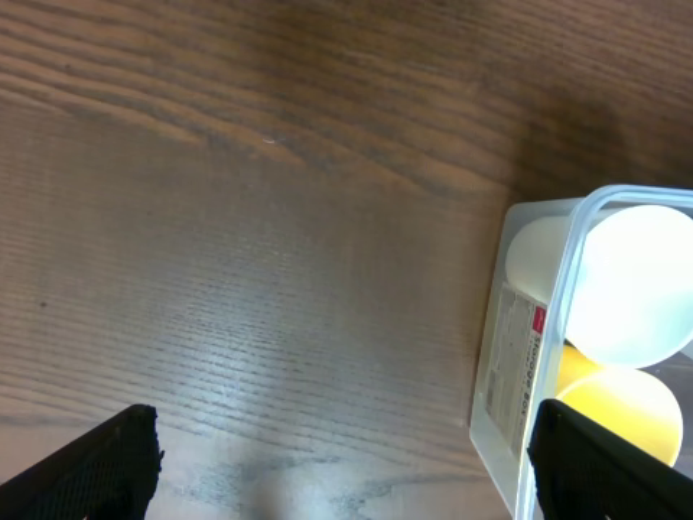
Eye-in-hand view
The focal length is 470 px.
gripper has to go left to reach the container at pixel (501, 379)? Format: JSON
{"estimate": false}
